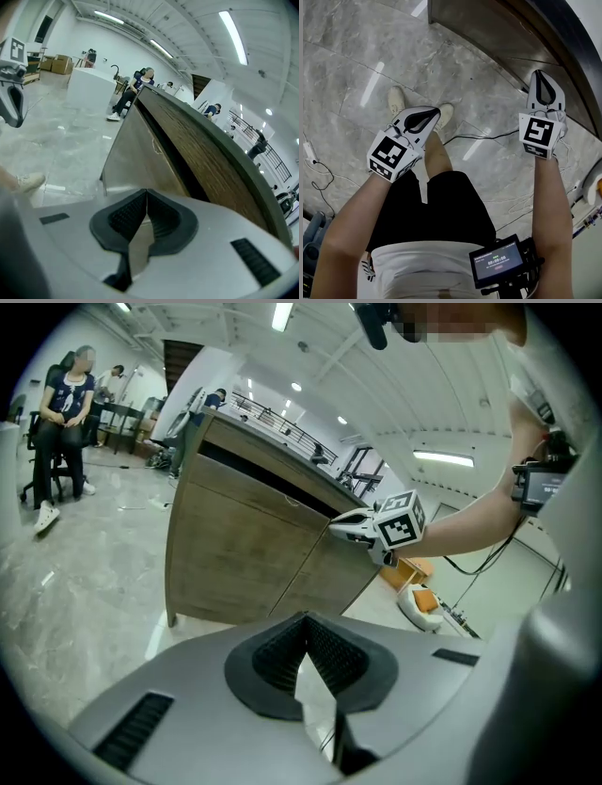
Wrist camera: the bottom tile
1. Depth-wise, which is further back, the point at (385, 583) or the closed cabinet door at pixel (238, 551)? Tell me briefly.
The point at (385, 583).
2. Could you estimate how far the point at (430, 476) is from the camera? Tell me briefly.
Roughly 271.0 cm from the viewpoint.
3. Could you estimate how far the point at (298, 467) is from the camera? Tell me briefly.
Looks like 30.6 cm.
4. If I'm looking through this camera, how far away is the point at (339, 487)? Answer in a sentence.
It's 35.5 cm away.
5. depth check: the point at (304, 539) vs the point at (297, 467), which is farther
Tell me briefly.
Farther: the point at (304, 539)
